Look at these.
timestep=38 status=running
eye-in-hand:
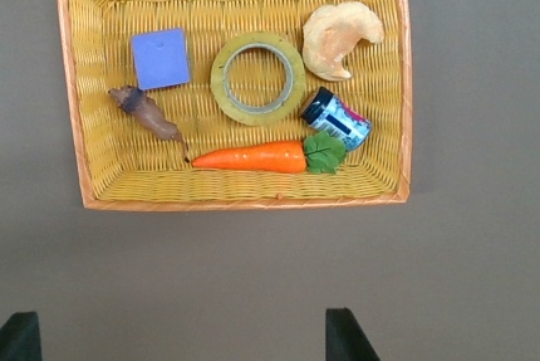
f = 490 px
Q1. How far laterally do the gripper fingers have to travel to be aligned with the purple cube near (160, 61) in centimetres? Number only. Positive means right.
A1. -5.0

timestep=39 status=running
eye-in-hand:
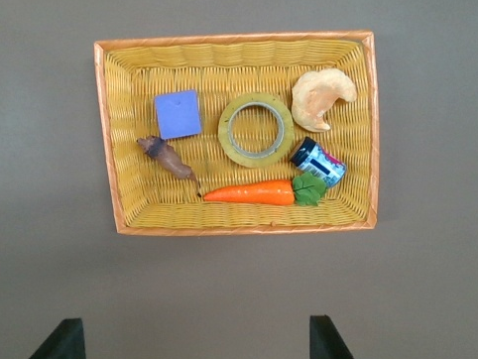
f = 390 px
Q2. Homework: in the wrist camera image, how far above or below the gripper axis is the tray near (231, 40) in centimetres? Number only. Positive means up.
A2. 21.3

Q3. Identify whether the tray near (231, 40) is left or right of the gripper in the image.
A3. right

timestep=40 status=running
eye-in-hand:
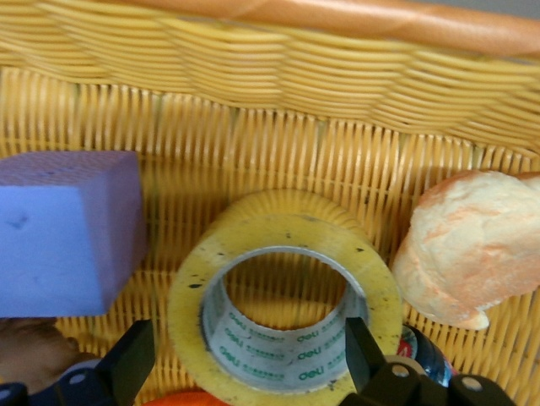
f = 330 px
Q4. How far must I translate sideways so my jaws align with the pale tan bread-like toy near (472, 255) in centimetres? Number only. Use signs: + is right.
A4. 9.8

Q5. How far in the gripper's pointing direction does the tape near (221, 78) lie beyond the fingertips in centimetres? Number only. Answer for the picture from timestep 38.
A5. 42.4

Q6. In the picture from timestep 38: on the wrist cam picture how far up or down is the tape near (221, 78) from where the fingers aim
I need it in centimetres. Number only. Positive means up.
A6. 8.4

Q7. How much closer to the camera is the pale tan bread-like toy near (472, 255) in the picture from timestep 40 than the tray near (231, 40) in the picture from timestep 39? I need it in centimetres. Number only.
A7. 38.9

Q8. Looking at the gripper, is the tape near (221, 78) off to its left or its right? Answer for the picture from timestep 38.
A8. right

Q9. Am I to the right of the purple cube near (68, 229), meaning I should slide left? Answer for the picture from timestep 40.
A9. yes

